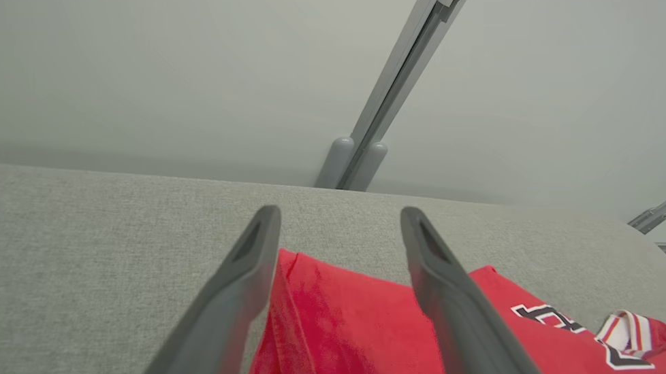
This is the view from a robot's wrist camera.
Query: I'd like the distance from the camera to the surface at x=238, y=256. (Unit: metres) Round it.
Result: 0.08 metres
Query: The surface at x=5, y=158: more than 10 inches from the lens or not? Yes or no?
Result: yes
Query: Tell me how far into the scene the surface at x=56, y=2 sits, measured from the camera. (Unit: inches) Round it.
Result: 15 inches
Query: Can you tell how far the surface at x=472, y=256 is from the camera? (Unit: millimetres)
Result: 309 millimetres
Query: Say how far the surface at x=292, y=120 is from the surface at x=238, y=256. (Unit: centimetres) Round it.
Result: 48 centimetres
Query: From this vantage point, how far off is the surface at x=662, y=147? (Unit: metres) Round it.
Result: 0.78 metres
